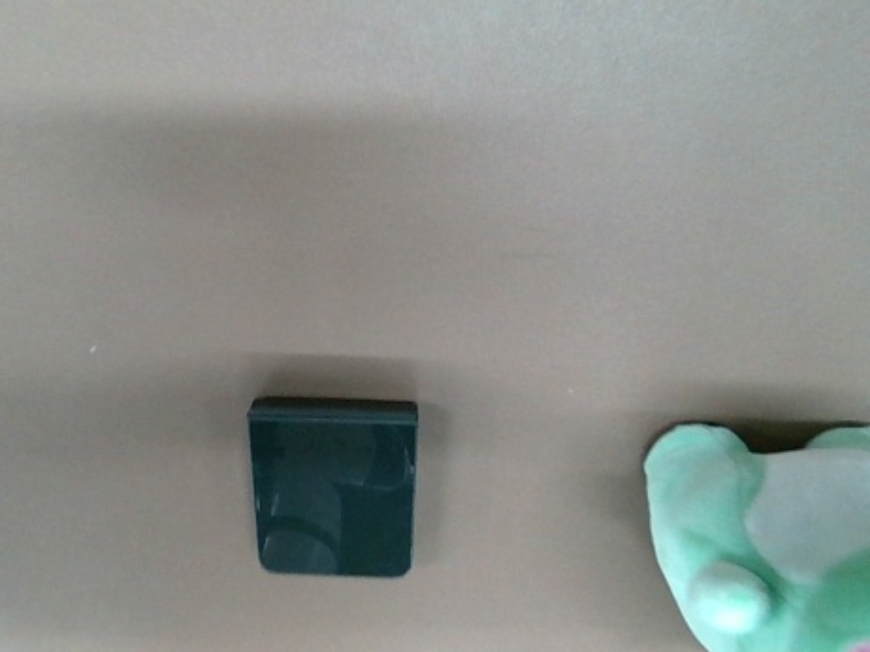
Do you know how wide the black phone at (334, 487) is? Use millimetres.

I'd put it at 71 millimetres.

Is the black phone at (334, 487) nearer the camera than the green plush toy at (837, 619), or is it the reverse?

The green plush toy is closer.

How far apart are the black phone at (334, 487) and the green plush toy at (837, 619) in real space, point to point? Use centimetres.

That's roughly 18.7 centimetres.

